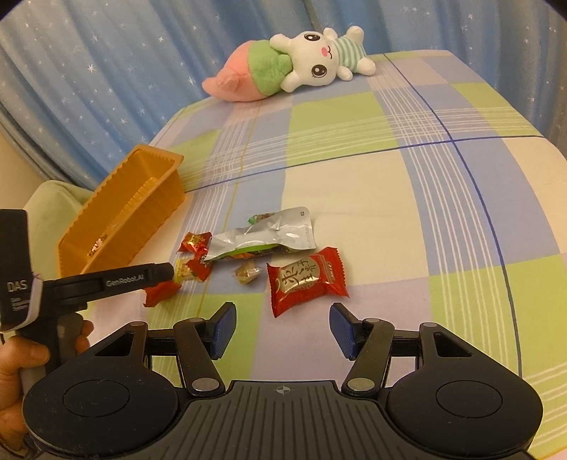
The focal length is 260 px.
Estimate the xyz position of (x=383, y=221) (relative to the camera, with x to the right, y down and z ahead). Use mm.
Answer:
(97, -23, 241)

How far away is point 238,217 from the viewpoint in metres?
0.318

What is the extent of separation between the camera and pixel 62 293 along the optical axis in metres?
0.137

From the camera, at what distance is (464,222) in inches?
8.10

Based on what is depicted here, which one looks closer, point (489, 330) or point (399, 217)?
point (489, 330)

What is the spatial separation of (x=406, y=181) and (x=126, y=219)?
34.0 centimetres

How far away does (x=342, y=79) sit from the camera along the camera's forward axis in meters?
0.440

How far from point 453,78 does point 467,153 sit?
0.243 meters

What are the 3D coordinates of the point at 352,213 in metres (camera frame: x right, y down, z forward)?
(0.070, -0.032, 0.260)

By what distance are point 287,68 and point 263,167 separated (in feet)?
0.808

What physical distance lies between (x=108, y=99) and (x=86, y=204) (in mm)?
591

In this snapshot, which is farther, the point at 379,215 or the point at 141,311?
the point at 141,311

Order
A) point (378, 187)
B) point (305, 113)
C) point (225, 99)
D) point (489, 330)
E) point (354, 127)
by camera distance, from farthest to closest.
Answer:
point (225, 99) → point (305, 113) → point (354, 127) → point (378, 187) → point (489, 330)

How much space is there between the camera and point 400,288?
20.0cm

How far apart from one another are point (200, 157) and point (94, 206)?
0.232 meters

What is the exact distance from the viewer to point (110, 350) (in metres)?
0.068

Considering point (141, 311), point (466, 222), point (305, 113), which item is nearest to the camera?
point (466, 222)

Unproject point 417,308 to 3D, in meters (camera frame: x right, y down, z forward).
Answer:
(0.106, 0.050, 0.185)

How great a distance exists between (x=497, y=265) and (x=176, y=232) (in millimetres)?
377

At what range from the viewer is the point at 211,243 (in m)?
0.277

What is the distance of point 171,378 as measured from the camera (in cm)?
21.9

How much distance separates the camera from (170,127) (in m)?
0.638
